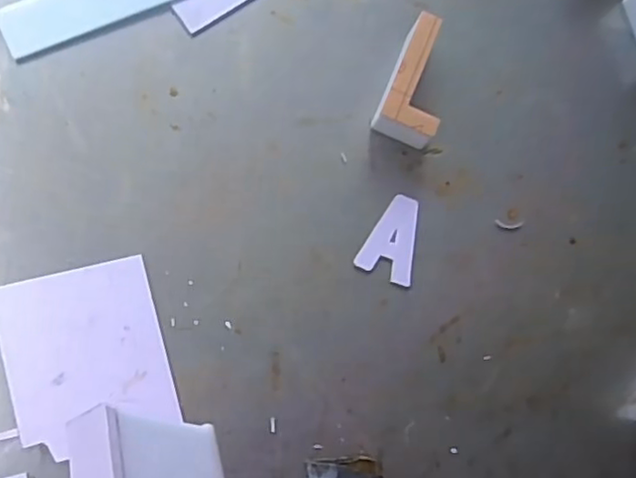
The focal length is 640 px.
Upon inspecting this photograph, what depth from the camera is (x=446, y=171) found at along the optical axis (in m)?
0.664

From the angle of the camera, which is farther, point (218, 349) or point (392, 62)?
point (392, 62)

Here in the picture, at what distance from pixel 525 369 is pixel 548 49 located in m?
0.332

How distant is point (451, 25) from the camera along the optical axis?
2.285 feet

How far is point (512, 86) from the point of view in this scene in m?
0.692

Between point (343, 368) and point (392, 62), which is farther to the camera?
point (392, 62)

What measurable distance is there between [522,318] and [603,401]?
0.115 meters

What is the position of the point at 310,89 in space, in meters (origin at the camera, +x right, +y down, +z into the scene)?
(-0.009, -0.147, 0.663)

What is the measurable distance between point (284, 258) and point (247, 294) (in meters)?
0.051

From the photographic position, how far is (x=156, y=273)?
600 millimetres

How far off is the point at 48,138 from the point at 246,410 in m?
0.317

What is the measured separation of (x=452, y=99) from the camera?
68.5 centimetres

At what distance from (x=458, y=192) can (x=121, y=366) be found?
0.369m

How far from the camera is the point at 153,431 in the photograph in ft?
0.578

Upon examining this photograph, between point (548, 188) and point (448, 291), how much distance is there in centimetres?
15.3

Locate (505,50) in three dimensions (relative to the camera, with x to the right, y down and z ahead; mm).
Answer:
(192, -192, 697)

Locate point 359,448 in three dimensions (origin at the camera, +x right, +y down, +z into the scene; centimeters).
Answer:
(3.9, 19.7, 59.3)

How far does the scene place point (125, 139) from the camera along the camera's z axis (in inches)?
24.46

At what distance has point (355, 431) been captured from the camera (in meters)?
0.595

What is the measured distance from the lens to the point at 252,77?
0.654m
